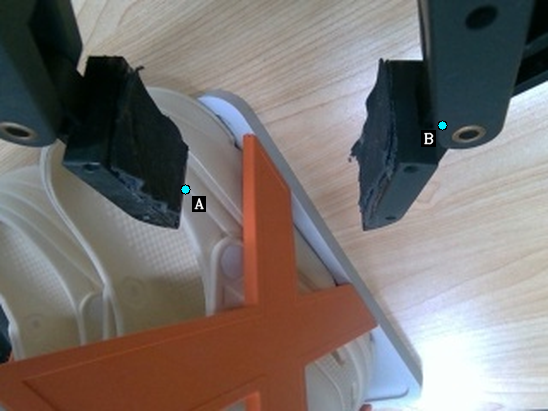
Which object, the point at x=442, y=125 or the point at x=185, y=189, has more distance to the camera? the point at x=185, y=189
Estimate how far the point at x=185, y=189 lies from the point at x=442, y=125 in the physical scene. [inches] 5.0 inches
